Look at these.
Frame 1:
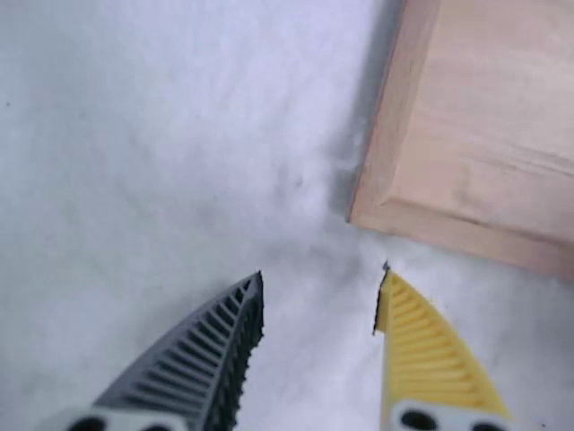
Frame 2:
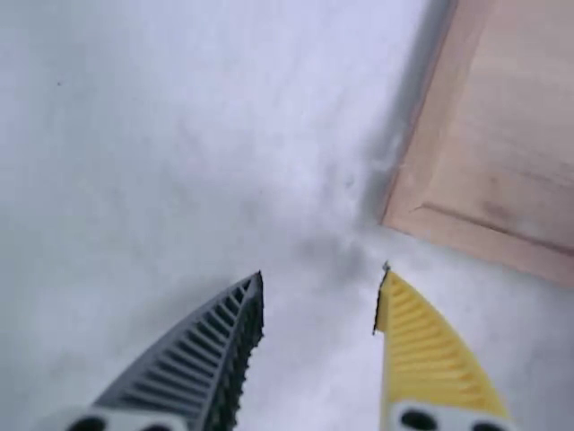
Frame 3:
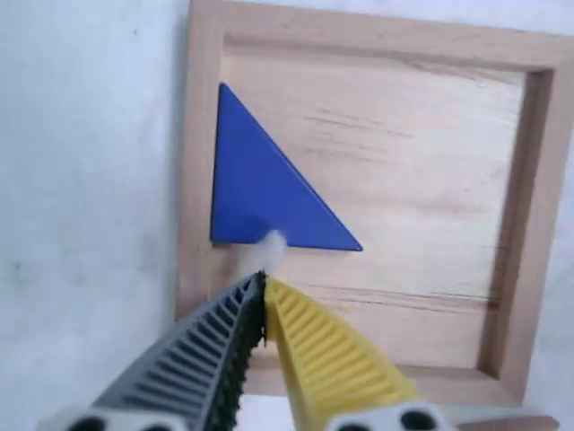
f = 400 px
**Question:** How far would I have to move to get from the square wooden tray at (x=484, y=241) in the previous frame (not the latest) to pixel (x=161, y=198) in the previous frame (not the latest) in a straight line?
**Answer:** About 0.104 m apart.

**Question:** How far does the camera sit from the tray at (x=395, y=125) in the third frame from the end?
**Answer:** 0.123 m from the camera.

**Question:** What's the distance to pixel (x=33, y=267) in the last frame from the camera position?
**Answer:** Somewhere near 0.137 m.

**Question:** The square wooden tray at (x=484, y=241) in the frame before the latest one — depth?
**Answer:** It's about 0.128 m away.

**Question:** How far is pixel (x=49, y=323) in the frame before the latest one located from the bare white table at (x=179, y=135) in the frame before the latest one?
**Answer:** It's about 0.078 m.

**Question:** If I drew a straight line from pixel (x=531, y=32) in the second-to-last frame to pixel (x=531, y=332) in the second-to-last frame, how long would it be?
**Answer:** Around 0.094 m.

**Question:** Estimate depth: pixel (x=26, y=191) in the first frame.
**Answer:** Roughly 0.133 m.

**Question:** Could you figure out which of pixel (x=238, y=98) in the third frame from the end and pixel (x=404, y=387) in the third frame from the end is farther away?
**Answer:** Pixel (x=238, y=98) in the third frame from the end is further.

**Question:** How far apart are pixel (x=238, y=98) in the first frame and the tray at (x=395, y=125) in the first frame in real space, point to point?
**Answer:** Estimated: 0.049 m.

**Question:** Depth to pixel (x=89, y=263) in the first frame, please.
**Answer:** About 0.134 m.

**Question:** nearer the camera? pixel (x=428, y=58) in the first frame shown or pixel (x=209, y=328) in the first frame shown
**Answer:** Pixel (x=209, y=328) in the first frame shown is the nearer one.

